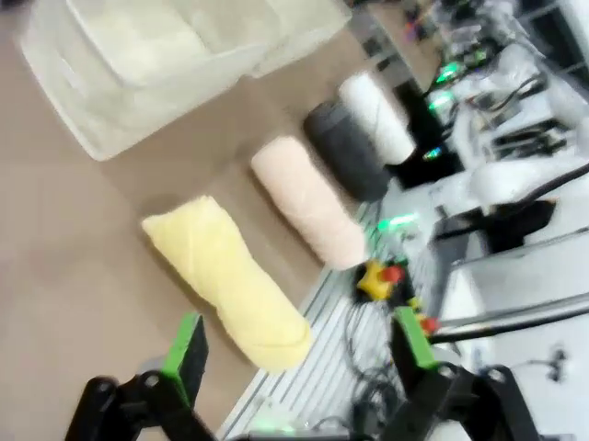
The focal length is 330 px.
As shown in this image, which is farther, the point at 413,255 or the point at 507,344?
the point at 507,344

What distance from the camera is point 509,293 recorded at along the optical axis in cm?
246.1

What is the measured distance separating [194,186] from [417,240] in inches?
29.92

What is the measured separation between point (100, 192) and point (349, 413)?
0.670 metres

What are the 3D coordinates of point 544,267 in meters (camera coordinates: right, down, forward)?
(2.220, 0.374, 2.361)

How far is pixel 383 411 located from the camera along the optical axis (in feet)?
2.403

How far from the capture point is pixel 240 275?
34.0cm

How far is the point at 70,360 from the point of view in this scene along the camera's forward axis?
248 mm

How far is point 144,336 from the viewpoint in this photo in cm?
30.9

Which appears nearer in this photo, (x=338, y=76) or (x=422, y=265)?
(x=338, y=76)

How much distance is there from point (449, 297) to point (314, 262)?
0.807m

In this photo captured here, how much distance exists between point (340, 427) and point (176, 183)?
2.018 ft

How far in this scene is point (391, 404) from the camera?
0.756 meters

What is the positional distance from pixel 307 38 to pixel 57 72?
1.284 ft

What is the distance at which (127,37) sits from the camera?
1.223ft

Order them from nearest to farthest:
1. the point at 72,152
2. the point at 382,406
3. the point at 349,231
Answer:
the point at 72,152 < the point at 349,231 < the point at 382,406

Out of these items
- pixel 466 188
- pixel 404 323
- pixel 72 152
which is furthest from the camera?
pixel 466 188

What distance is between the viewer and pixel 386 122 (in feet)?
2.251

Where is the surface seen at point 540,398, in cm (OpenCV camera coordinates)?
(164.6, 115.3, 157.0)

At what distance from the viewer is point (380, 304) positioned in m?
0.841

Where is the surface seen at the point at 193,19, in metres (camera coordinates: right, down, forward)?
(-0.161, -0.332, 0.450)

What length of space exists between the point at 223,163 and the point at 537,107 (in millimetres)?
3762

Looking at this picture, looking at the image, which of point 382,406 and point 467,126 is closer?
point 382,406
